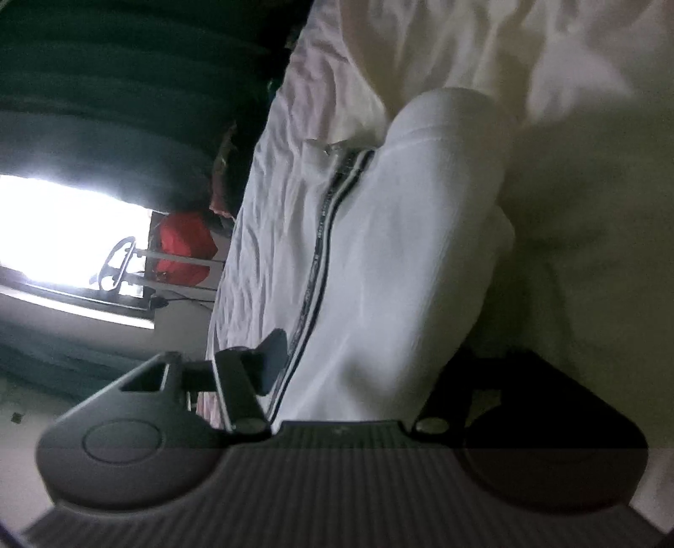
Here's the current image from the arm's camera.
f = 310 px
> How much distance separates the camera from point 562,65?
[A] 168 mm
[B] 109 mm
B
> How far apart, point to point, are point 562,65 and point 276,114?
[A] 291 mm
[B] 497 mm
B
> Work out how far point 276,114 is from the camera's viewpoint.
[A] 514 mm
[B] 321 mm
A
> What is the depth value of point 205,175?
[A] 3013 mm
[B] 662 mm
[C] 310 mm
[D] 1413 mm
D
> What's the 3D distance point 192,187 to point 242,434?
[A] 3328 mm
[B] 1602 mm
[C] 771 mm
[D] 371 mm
B
